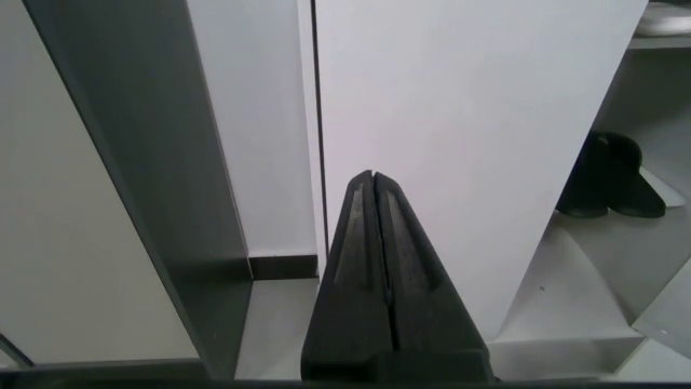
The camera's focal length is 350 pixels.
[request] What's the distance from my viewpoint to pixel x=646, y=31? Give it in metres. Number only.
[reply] 0.34
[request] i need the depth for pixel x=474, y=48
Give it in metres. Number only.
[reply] 0.27
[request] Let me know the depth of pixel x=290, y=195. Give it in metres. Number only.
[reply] 0.68
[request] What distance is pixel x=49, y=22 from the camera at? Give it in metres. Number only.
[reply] 0.25
